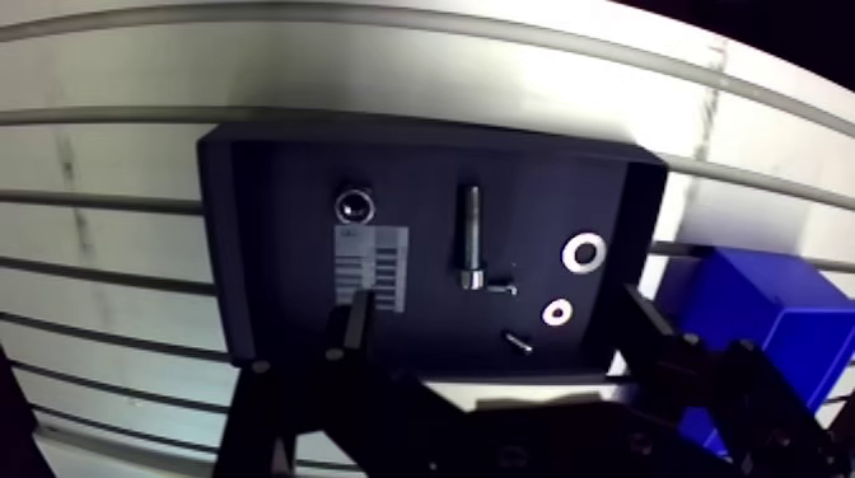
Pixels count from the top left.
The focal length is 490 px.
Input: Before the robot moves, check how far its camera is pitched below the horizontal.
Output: ~63 degrees.
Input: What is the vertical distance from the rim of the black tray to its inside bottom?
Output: ~0.9 in.
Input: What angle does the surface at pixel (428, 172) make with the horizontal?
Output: ~2 degrees.
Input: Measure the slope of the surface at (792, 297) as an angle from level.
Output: ~85 degrees.
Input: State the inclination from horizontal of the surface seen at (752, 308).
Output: ~86 degrees.
